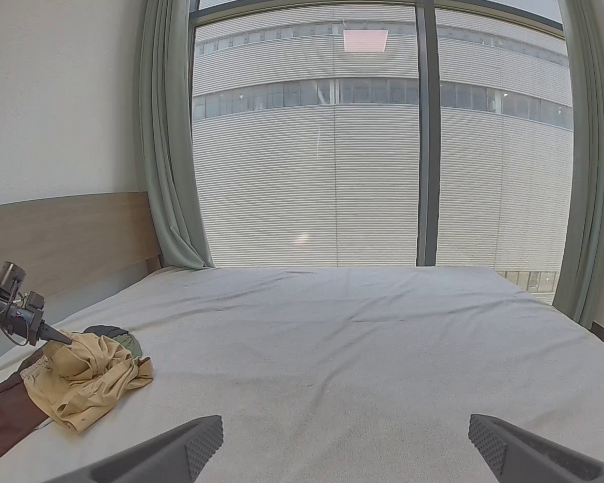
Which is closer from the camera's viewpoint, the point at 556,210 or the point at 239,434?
the point at 239,434

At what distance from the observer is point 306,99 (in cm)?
149.5

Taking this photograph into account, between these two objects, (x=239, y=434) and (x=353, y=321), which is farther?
(x=353, y=321)

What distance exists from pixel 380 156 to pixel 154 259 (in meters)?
1.469

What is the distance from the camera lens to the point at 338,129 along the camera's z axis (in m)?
1.492

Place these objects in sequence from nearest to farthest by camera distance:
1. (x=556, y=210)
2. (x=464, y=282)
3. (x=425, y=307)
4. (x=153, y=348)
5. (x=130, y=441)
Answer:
1. (x=130, y=441)
2. (x=153, y=348)
3. (x=425, y=307)
4. (x=464, y=282)
5. (x=556, y=210)

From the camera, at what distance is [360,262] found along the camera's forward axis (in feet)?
5.142

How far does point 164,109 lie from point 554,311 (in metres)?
2.100

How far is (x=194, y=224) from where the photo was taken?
5.047 ft

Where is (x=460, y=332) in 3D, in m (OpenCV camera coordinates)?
(0.436, 0.243, 0.629)

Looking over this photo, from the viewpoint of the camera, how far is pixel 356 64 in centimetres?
142.1

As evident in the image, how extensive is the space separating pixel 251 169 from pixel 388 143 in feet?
2.629

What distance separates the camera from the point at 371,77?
55.84 inches

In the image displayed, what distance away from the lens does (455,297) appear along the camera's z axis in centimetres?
88.6

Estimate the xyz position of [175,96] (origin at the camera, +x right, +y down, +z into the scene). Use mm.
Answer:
(-724, -825, 1405)

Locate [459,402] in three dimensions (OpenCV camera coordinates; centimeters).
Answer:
(28.1, 28.7, 37.5)

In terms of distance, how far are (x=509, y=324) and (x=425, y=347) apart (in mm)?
328

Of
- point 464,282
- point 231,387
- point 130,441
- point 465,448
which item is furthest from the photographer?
point 464,282

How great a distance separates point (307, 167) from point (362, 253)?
0.593 m

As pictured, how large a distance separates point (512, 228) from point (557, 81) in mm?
1037

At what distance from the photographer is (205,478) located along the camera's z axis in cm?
29.1

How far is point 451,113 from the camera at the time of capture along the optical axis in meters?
1.274

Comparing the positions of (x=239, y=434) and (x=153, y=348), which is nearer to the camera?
(x=239, y=434)
